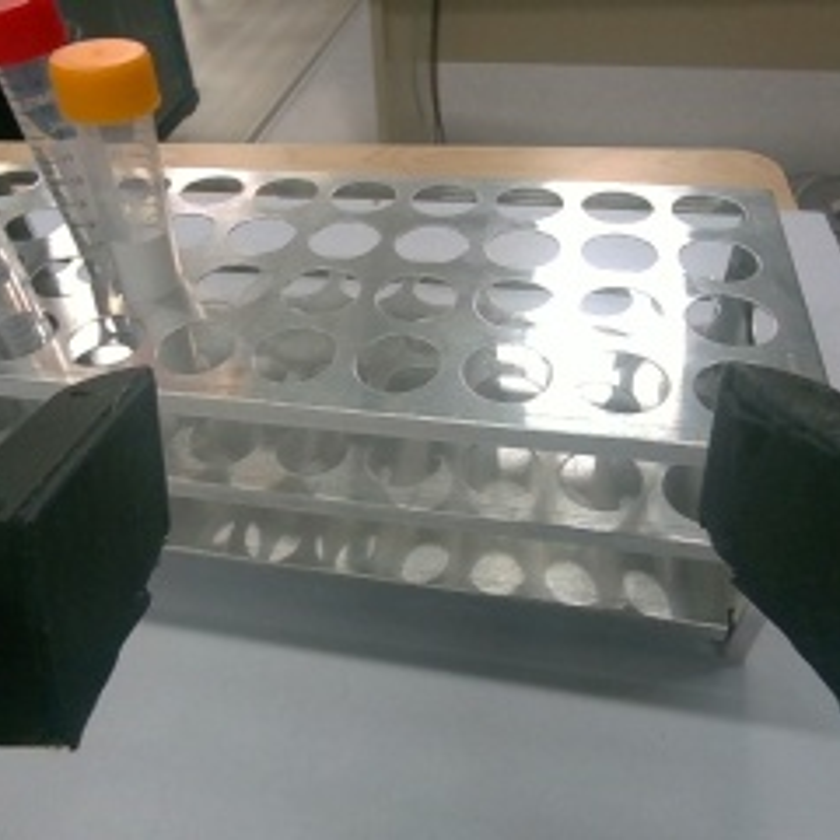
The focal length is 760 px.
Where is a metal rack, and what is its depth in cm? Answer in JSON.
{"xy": [435, 355], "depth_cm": 16.7}
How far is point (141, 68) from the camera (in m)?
0.16
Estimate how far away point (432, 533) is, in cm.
19.5
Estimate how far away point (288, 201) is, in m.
0.22
